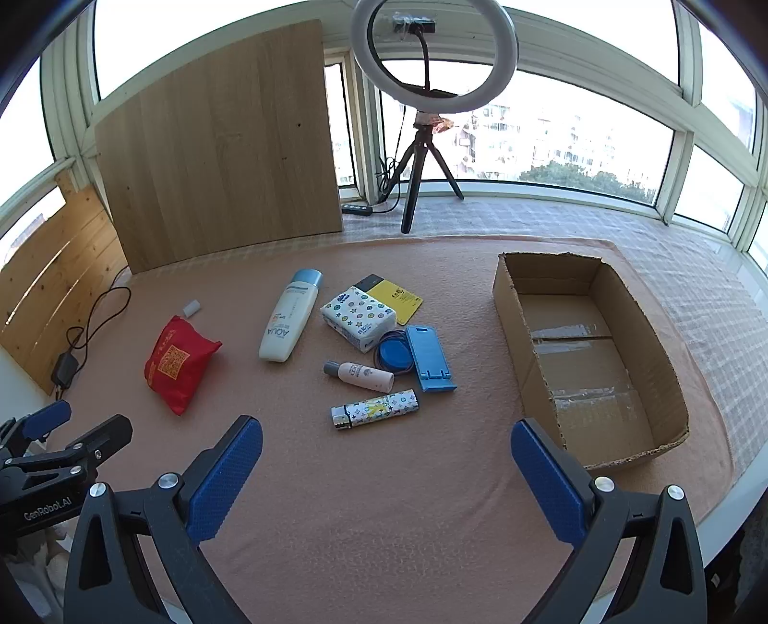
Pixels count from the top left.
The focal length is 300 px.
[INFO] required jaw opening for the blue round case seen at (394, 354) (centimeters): 3.8
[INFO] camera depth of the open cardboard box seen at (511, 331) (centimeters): 29.5
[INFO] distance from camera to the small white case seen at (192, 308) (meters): 0.389
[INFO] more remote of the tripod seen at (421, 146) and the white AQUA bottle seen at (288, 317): tripod
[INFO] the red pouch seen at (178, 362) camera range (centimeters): 27.5
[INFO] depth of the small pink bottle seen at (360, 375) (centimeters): 28.5
